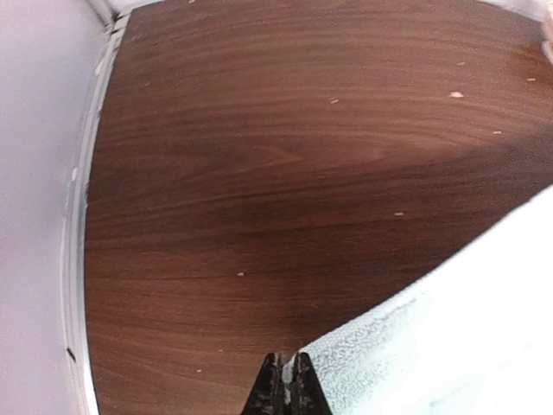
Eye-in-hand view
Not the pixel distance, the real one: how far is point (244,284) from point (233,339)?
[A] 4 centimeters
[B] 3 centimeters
A
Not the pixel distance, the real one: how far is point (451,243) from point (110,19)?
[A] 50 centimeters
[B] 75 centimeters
A
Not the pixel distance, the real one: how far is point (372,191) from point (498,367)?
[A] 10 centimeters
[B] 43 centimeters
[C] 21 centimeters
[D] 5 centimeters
C
